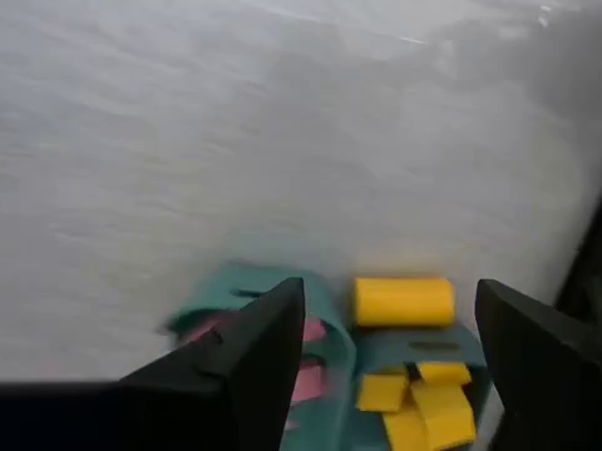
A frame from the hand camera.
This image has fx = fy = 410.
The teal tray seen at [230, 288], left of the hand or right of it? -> left
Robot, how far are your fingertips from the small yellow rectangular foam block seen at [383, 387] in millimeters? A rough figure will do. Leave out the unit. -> 156
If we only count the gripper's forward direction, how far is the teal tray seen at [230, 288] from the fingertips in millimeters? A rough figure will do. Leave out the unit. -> 111
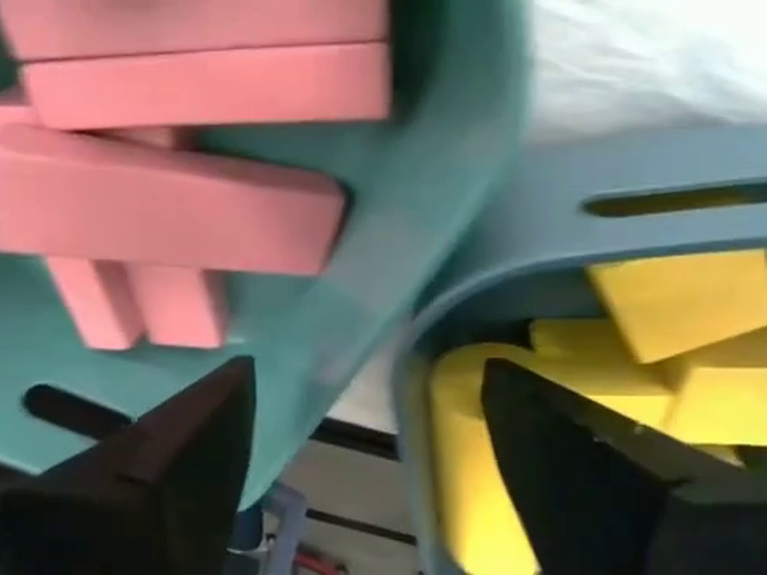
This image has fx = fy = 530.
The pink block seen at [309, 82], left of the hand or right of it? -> left
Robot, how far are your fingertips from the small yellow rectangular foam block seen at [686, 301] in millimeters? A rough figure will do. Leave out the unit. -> 65
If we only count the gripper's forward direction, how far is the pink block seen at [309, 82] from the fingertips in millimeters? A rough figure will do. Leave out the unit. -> 9
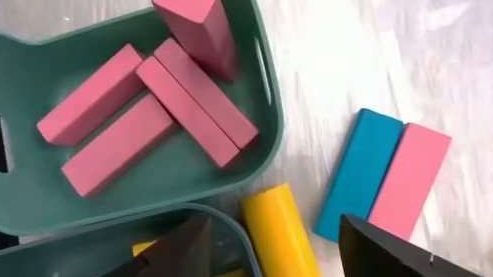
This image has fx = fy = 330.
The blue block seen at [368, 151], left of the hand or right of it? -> right
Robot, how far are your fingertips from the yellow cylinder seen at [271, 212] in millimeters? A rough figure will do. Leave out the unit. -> 62
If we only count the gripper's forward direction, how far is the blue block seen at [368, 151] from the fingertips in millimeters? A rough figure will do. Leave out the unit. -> 76
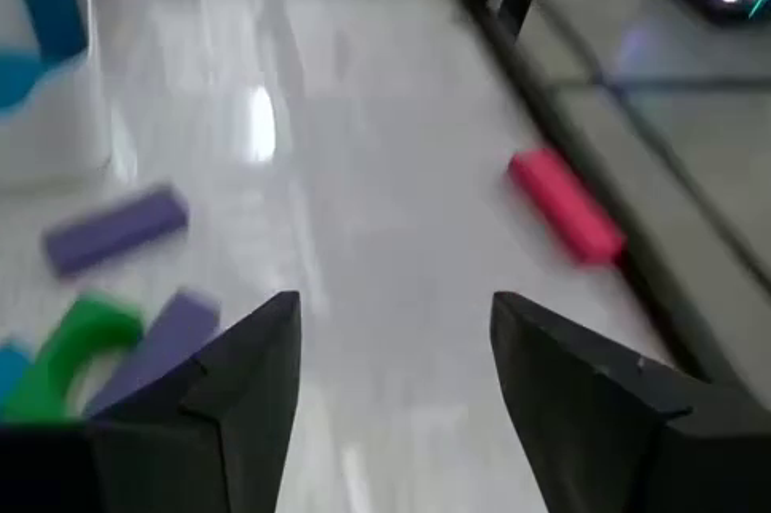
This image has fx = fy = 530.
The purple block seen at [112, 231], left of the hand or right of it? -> left
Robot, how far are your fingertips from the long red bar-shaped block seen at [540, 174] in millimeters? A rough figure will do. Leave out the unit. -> 288
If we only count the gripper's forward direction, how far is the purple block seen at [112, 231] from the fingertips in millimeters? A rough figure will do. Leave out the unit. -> 171
